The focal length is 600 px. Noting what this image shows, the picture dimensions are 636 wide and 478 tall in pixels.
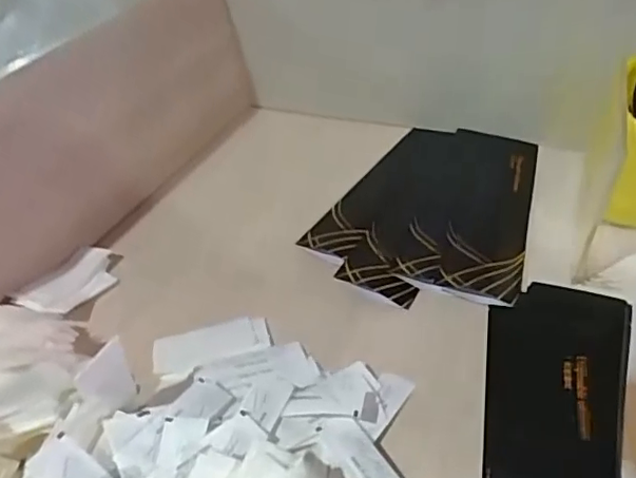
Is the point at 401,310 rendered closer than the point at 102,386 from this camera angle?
No

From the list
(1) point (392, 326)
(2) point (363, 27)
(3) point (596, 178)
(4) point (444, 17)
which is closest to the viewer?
(1) point (392, 326)

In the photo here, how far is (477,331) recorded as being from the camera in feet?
1.69

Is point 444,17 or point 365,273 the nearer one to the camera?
point 365,273

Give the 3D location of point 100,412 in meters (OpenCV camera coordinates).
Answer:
(-0.154, 0.123, 0.443)

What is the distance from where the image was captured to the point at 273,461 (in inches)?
15.27

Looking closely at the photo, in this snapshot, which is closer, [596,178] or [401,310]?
[401,310]

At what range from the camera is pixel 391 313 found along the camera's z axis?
54.8 centimetres

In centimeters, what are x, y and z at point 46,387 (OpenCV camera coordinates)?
(-20.2, 11.1, 46.8)

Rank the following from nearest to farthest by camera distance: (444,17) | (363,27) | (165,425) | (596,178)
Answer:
(165,425)
(596,178)
(444,17)
(363,27)

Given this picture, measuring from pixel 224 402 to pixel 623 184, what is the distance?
0.40 m

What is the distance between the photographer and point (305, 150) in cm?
76.4

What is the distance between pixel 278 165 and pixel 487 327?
0.37 meters

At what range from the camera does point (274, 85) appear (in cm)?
111.3

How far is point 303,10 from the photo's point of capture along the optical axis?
0.86 meters

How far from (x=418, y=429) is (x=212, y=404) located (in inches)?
6.26

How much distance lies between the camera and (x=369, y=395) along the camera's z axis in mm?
470

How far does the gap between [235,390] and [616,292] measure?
344mm

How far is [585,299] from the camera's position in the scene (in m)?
0.52

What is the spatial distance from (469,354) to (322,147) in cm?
35.3

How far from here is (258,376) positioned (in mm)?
493

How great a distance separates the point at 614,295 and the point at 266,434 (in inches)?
12.96

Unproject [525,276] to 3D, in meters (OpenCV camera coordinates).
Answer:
(0.188, 0.034, 0.535)
